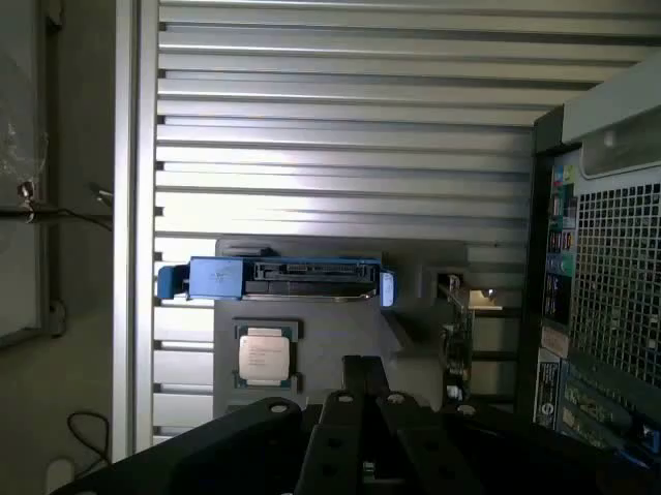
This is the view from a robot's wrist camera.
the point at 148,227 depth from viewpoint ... 36 cm
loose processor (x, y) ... 267,359
